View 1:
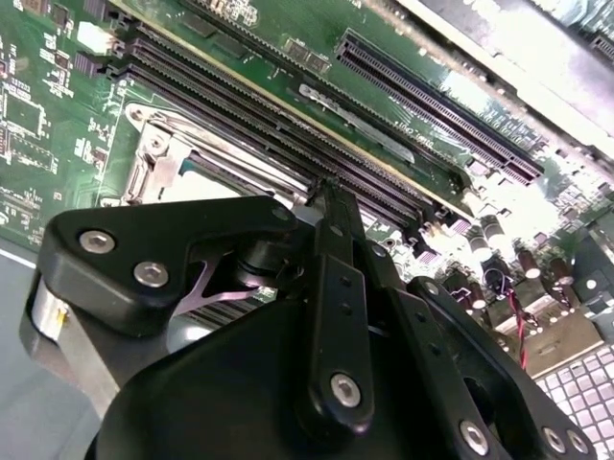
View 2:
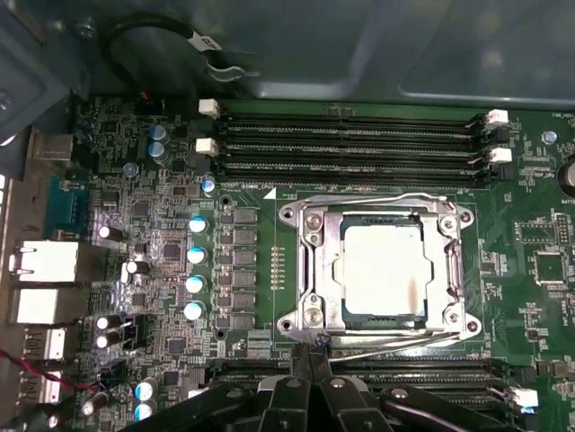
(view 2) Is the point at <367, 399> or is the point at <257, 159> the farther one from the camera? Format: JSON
{"result": "point at <257, 159>"}

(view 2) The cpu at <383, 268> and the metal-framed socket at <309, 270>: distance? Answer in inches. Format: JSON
{"result_in": 1.4}

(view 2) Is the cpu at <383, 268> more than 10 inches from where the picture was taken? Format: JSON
{"result": false}

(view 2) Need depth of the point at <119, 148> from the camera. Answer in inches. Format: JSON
{"result_in": 7.4}

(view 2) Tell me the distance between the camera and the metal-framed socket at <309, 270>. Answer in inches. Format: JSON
{"result_in": 7.0}

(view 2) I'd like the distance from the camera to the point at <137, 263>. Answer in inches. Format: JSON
{"result_in": 6.7}

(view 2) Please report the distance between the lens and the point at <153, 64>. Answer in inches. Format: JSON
{"result_in": 6.5}

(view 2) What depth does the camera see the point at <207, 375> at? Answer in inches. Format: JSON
{"result_in": 6.2}

